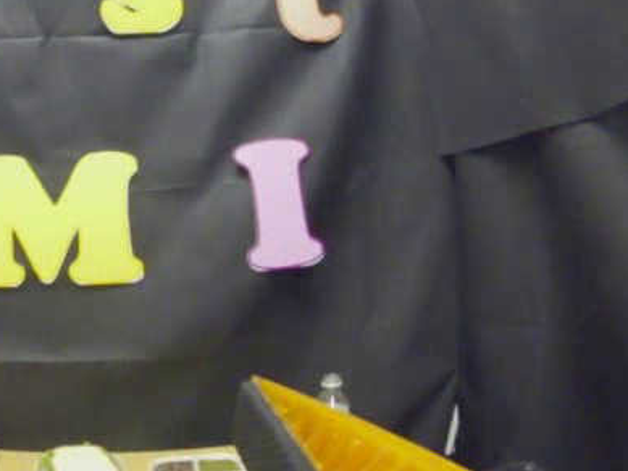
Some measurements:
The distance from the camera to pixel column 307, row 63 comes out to one thousand one hundred seventy-one millimetres.
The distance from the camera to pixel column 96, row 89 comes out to one thousand thirteen millimetres.
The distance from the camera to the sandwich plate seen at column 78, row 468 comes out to seven hundred one millimetres.
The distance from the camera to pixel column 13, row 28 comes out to nine hundred sixty-one millimetres.
